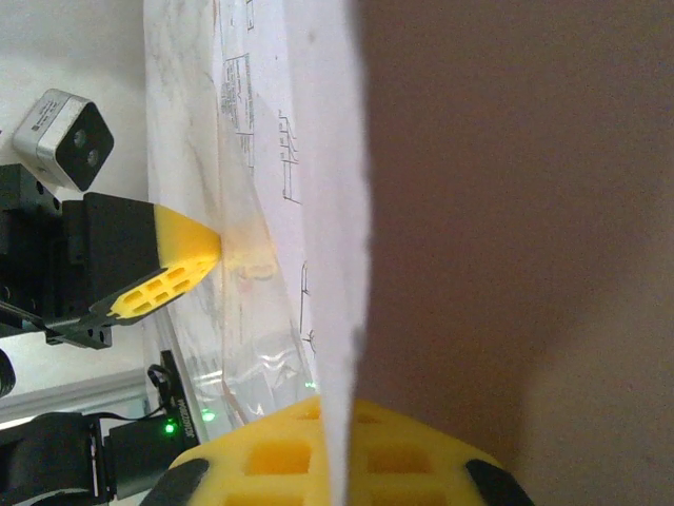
Question: Please estimate how far the surface at (57,270) lies from the surface at (377,229). Tell me briefly.
Answer: Close to 6.8 inches.

Question: how about the surface at (100,120), is it farther than 4 inches from the camera
Answer: Yes

Question: Find the distance between the surface at (94,367) and the camera. Answer in a sentence.
Answer: It's roughly 27.6 inches from the lens.

